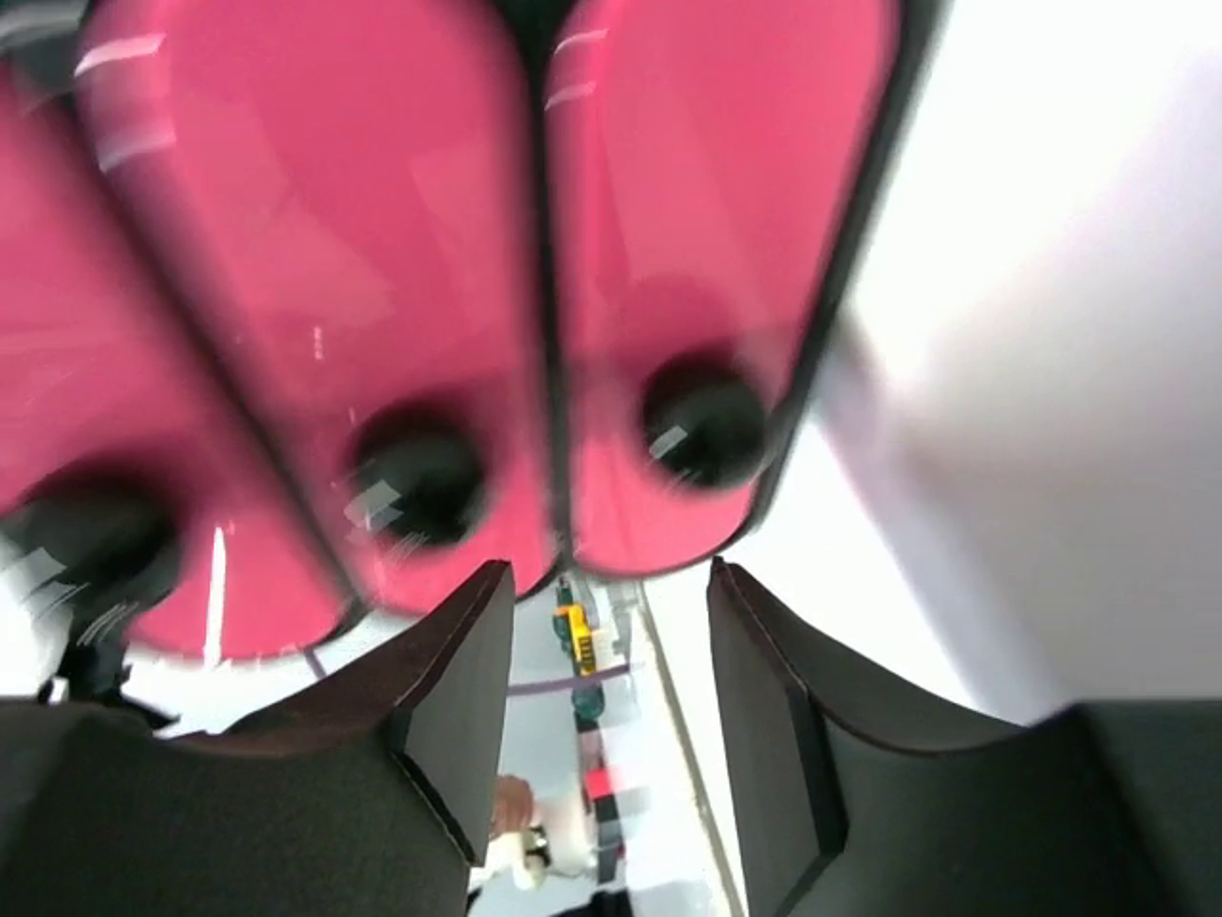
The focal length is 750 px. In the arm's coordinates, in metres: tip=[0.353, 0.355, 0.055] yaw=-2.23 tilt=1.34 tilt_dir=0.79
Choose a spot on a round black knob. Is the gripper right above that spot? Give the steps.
Round black knob: at (417, 474)
Going straight down, the gripper lands at: (887, 525)
Error right in the image ≈ -0.018 m
Error up in the image ≈ 0.019 m
Image right, in the arm's axes = (cos(yaw), sin(yaw)) = (cos(-2.23), sin(-2.23)) = (-0.612, -0.790)
Image up, in the arm's axes = (-sin(yaw), cos(yaw)) = (0.790, -0.612)
Move = error right · image right + error up · image up = -0.018 · (-0.612, -0.790) + 0.019 · (0.790, -0.612) = (0.026, 0.003) m
Target = tip + move = (0.353, 0.355) + (0.026, 0.003) = (0.379, 0.358) m
Length of the move = √(0.026² + 0.003²) = 0.026 m
Lined up (within 0.02 m)? 0.026 ≥ 0.02, so no
